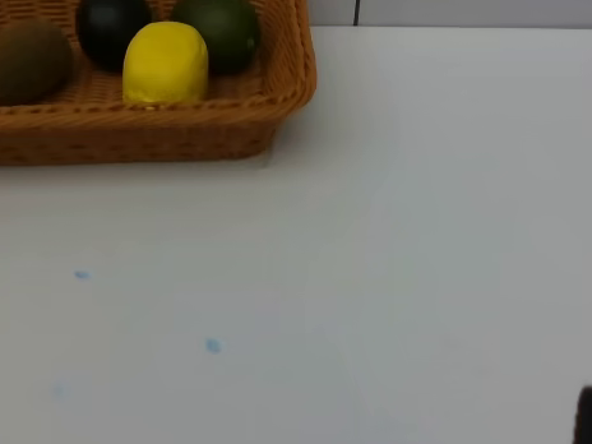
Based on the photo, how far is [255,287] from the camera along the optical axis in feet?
1.53

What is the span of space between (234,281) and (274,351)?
0.188ft

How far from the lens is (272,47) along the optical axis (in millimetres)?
600

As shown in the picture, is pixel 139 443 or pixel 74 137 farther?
pixel 74 137

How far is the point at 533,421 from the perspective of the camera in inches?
16.10

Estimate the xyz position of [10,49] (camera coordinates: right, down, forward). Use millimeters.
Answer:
(-203, -123, 544)

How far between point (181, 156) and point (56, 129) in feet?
0.30

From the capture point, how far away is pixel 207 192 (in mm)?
524

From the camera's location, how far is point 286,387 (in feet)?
1.37

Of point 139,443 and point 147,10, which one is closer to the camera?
point 139,443

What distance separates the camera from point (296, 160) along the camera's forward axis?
550 millimetres

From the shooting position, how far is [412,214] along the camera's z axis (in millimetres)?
514

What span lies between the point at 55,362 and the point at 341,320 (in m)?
0.16

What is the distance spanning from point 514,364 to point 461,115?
0.22 m

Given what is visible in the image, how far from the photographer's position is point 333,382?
421 millimetres

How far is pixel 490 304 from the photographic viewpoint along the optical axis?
464mm

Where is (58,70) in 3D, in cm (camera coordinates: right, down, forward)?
(-17.7, -11.2, 56.8)

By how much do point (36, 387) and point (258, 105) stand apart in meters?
0.22

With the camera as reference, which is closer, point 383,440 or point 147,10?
point 383,440

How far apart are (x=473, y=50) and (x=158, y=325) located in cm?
36.7

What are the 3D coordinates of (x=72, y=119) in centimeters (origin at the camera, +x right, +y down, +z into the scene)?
(-13.9, -6.4, 47.4)
